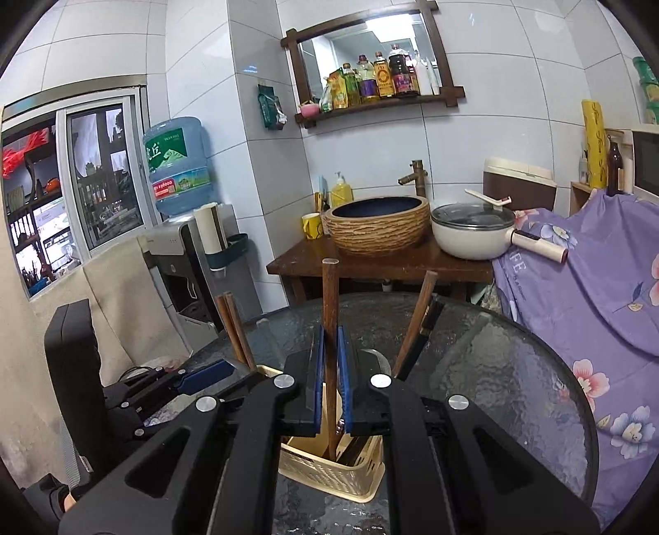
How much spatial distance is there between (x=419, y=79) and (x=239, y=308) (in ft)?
4.01

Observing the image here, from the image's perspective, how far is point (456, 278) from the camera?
26.17 inches

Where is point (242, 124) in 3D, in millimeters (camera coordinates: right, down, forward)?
(-327, -531, 806)

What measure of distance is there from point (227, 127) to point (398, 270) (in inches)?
32.66

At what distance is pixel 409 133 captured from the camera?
37.28 inches

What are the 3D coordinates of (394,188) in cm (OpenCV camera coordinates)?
(29.4, -35.0, 108.2)

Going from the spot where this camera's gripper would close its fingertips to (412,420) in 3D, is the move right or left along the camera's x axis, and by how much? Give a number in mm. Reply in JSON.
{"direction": "right", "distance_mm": 22}

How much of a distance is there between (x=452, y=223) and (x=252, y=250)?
783 millimetres

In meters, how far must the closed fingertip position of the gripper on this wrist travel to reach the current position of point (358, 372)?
0.04

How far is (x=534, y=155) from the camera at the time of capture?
2.397 feet

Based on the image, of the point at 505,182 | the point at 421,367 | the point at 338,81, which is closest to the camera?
the point at 421,367

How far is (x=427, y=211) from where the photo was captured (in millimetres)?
793

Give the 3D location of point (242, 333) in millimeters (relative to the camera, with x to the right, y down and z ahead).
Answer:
(-83, 64, 228)

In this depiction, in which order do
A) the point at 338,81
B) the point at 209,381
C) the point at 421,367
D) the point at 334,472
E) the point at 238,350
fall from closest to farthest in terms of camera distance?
the point at 334,472 → the point at 209,381 → the point at 238,350 → the point at 421,367 → the point at 338,81

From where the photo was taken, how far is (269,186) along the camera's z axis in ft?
3.18

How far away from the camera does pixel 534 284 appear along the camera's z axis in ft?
1.70

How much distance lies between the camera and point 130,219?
89.1cm

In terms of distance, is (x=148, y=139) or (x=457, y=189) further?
(x=457, y=189)

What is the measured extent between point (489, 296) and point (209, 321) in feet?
3.34

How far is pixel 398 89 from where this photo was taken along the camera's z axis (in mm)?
784

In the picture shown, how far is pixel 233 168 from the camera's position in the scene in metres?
0.91

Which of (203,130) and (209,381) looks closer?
(209,381)

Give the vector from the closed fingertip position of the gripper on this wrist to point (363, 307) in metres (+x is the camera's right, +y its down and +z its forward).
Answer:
(0.078, 0.061, 0.463)

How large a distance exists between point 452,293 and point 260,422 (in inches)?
30.21

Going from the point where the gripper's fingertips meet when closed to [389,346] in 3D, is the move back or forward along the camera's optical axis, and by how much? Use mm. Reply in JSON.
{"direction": "forward", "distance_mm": 323}

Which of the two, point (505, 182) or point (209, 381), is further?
point (505, 182)

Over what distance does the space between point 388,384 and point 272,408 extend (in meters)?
0.04
